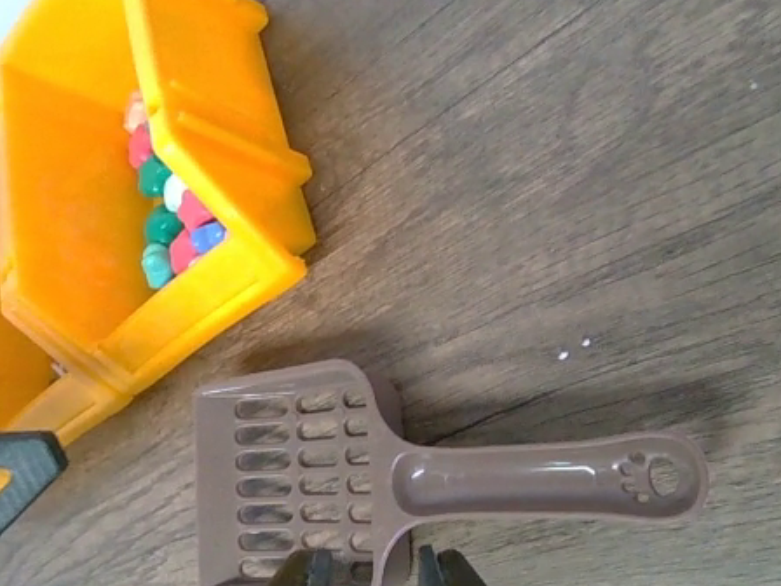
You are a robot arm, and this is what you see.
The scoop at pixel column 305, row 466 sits 27.4 cm from the camera.
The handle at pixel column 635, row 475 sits 18.1 cm from the camera.
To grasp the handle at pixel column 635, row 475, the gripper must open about 1.9 cm.
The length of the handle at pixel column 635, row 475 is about 9.3 cm.
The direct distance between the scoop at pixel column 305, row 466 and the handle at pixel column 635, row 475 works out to 13.4 cm.
